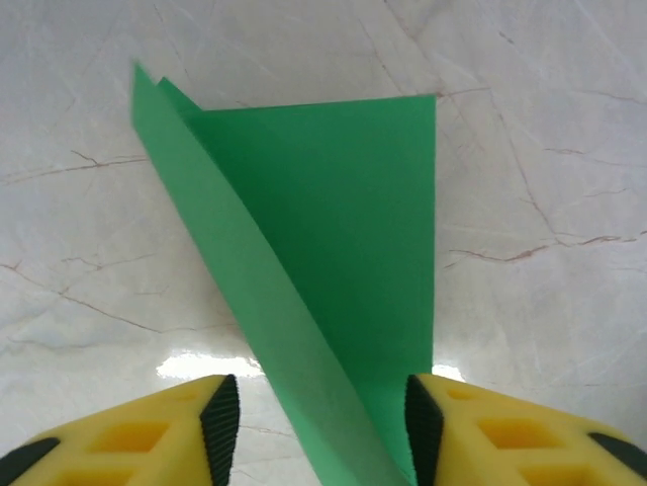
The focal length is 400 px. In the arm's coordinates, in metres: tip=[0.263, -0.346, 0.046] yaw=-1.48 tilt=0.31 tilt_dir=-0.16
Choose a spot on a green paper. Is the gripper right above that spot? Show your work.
Green paper: pixel (304, 203)
Going straight down, the gripper lands at: (313, 348)
Offset right in the picture ≈ -0.002 m
Offset up in the picture ≈ 0.043 m
Picture right, in the arm's axes = (cos(yaw), sin(yaw)) = (cos(-1.48), sin(-1.48)) = (0.091, -0.996)
Picture up, in the arm's axes = (-sin(yaw), cos(yaw)) = (0.996, 0.091)
Move = offset right × picture right + offset up × picture up = -0.002 × (0.091, -0.996) + 0.043 × (0.996, 0.091) = (0.043, 0.006) m
Target = tip + move = (0.263, -0.346) + (0.043, 0.006) = (0.306, -0.340) m
Distance to move = √(0.043² + 0.006²) = 0.043 m
Lined up (within 0.02 m)? 0.043 ≥ 0.02, so no
